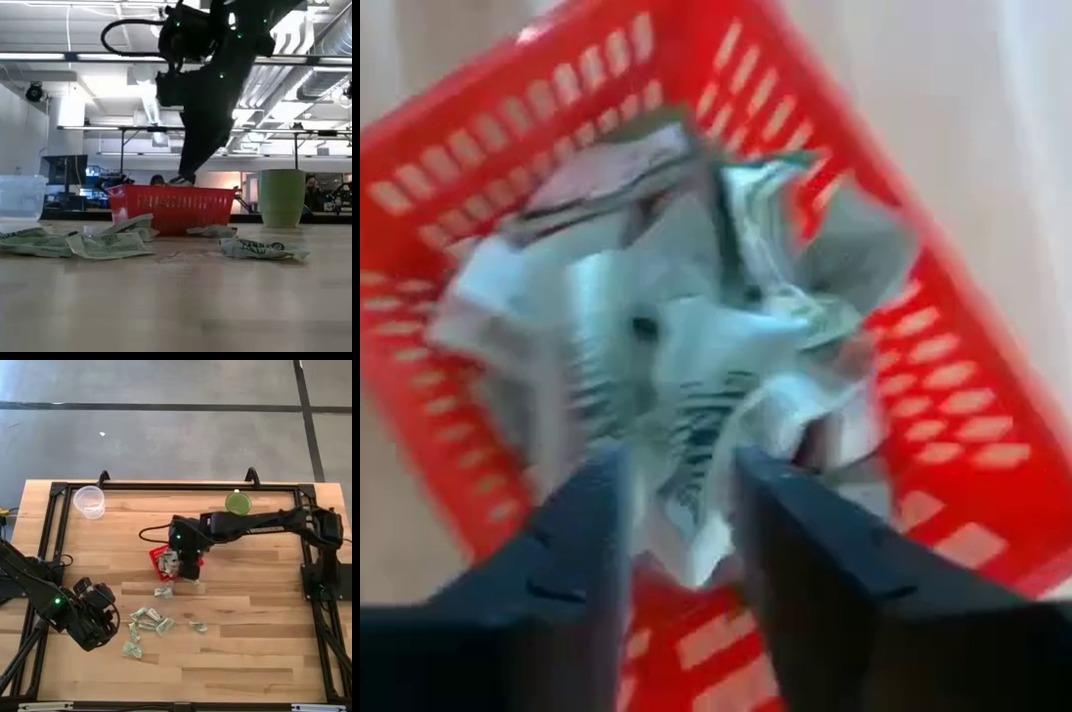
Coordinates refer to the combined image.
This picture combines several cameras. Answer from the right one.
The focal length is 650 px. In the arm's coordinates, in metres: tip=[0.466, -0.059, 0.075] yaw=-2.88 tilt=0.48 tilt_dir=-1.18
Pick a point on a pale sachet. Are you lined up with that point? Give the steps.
Pale sachet: pixel (677, 533)
Going straight down, the gripper lands at: (686, 463)
Gap right in the picture ≈ -0.002 m
Gap up in the picture ≈ -0.014 m
Picture right, in the arm's axes = (cos(yaw), sin(yaw)) = (cos(-2.88), sin(-2.88)) = (-0.966, -0.259)
Picture up, in the arm's axes = (-sin(yaw), cos(yaw)) = (0.259, -0.966)
Move = gap right × picture right + gap up × picture up = -0.002 × (-0.966, -0.259) + (-0.014) × (0.259, -0.966) = (-0.002, 0.014) m
Target = tip + move = (0.466, -0.059) + (-0.002, 0.014) = (0.464, -0.045) m
Distance to move = √((-0.002)² + 0.014²) = 0.014 m
Lined up (within 0.02 m)? 0.014 < 0.02, so yes
